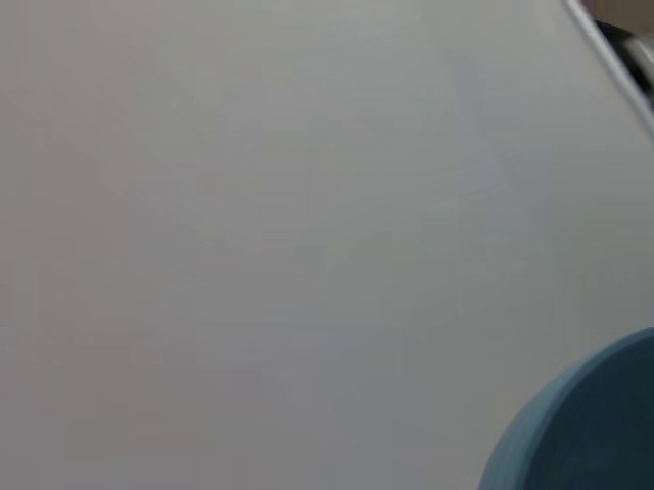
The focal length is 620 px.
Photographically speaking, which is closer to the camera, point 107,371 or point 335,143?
point 107,371

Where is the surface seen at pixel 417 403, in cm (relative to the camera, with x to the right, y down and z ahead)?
(8.2, 13.2, 52.6)

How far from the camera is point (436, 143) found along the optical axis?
687 millimetres

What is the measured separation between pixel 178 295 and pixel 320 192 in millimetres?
176

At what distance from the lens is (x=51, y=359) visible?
1.410 ft

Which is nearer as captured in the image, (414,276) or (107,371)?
(107,371)

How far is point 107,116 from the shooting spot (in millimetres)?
517

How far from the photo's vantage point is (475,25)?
802 mm

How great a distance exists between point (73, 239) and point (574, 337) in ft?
1.58

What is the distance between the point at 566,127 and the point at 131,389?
2.033 ft

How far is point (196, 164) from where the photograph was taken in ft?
1.77

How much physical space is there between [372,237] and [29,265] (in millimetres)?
295

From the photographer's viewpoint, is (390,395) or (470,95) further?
(470,95)

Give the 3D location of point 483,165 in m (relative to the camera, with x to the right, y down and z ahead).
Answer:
(0.183, -0.092, 0.699)

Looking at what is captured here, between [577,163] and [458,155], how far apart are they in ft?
0.59

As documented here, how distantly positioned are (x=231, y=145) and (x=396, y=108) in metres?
0.21

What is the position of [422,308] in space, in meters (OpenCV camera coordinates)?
(0.095, 0.057, 0.575)

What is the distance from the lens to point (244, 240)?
0.53 metres

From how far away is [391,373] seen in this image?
0.53 metres

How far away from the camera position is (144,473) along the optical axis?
16.60 inches

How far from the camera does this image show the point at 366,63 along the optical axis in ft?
2.28
